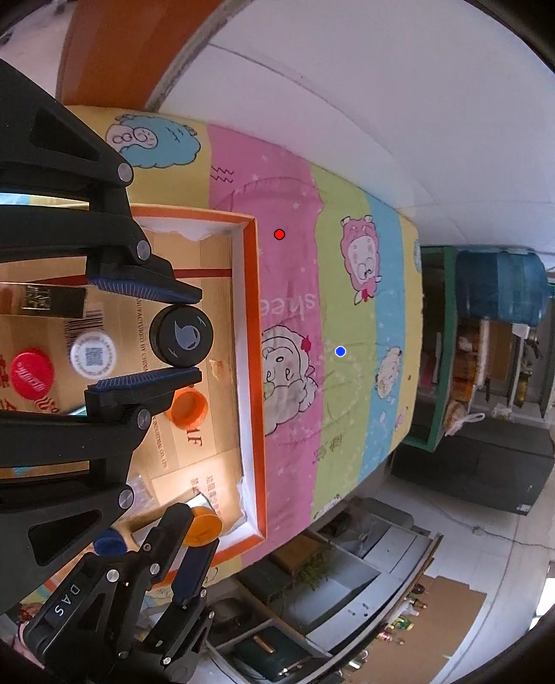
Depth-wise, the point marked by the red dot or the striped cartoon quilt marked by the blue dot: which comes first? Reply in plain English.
Of the point marked by the red dot and the striped cartoon quilt marked by the blue dot, the camera is closer to the point marked by the red dot.
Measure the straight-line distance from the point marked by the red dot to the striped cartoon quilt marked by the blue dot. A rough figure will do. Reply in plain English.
The vector from the point marked by the red dot to the striped cartoon quilt marked by the blue dot has a length of 16 cm.
